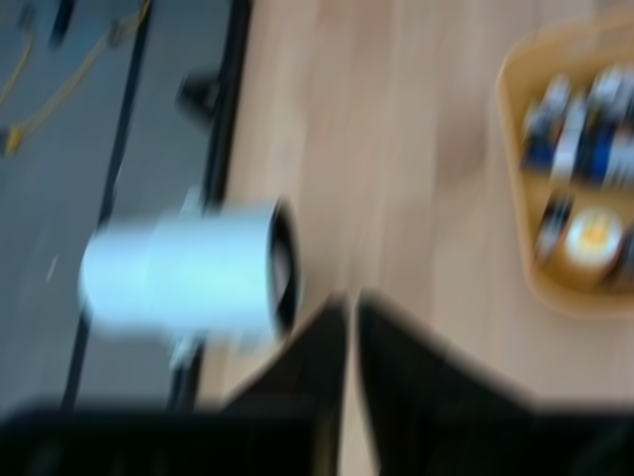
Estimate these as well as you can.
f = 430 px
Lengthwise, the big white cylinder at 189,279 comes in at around 17.2 cm.
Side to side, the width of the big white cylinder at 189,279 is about 10.3 cm.
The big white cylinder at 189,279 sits 30.2 cm from the camera.
